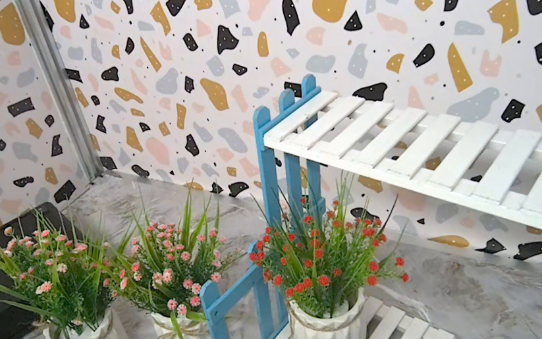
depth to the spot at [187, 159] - 87.1 cm.
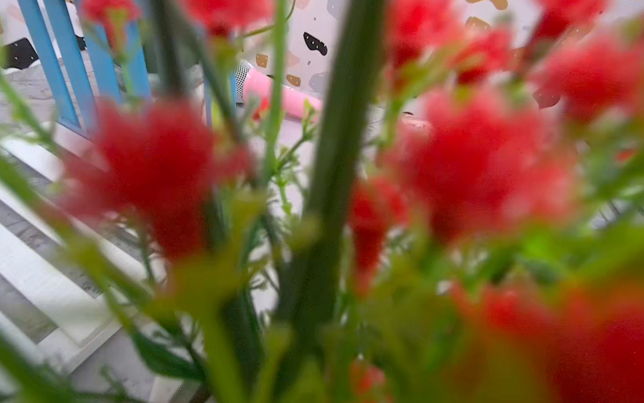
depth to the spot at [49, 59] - 22.1 cm.
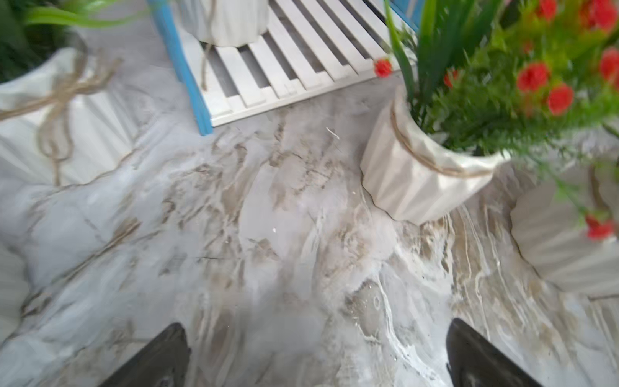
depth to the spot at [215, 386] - 15.6 cm.
